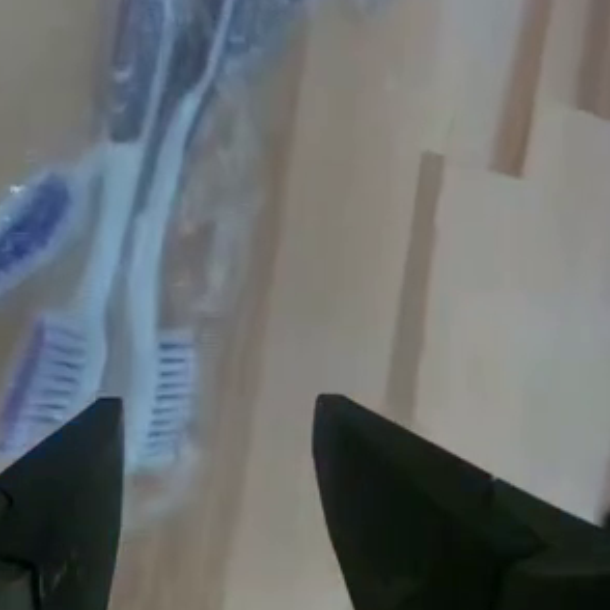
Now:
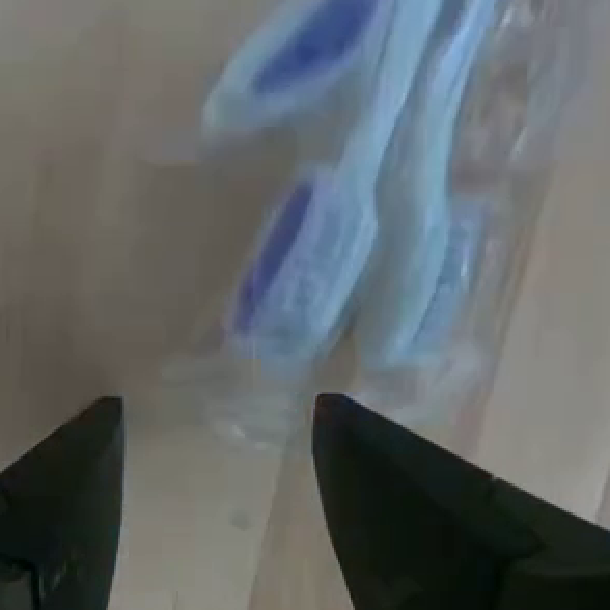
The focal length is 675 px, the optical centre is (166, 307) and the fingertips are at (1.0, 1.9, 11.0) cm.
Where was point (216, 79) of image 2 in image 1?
out of view
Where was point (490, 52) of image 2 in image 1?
[185, 210]
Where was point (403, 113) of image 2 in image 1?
[119, 262]
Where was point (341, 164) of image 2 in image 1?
[72, 307]
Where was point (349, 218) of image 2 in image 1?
[83, 348]
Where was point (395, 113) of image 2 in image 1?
[112, 263]
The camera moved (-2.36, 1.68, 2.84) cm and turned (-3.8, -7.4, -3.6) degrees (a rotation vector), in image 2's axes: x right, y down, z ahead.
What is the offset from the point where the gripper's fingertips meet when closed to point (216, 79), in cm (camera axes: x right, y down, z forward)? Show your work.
In image 1: out of view, so can't triangulate
Estimated depth ~ 10.1 cm
Right of the camera = (x - centre x) * depth / focal length = (216 - 166) * 10.1 / 675 = 0.7 cm
Down from the camera = (y - centre y) * depth / focal length = (79 - 307) * 10.1 / 675 = -3.4 cm
Offset = (right, down, depth) - fingertips = (0.7, -3.4, 10.1) - (1.0, 1.9, 11.0) = (-0.3, -5.3, -0.9) cm
Between the fingers? no
